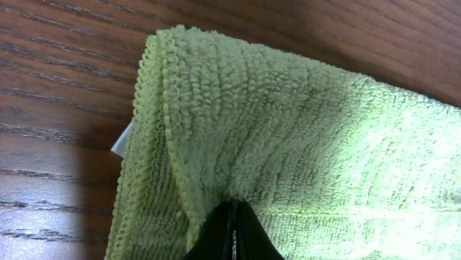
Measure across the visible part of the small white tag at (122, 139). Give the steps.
Actual size ≈ 1.1 cm
Opposite edges: (116, 153), (131, 123)
Size in pixels = sqrt((131 - 116)^2 + (153 - 123)^2) = 34 px
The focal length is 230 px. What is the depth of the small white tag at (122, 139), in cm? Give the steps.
Distance from the camera = focal length * actual size / size in pixels = 230 * 1.1 / 34 = 7.4 cm
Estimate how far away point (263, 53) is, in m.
0.083
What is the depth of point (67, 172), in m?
0.075
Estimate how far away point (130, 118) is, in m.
0.080
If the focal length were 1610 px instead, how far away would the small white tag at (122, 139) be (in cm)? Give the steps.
Distance from the camera = focal length * actual size / size in pixels = 1610 * 1.1 / 34 = 52.1 cm
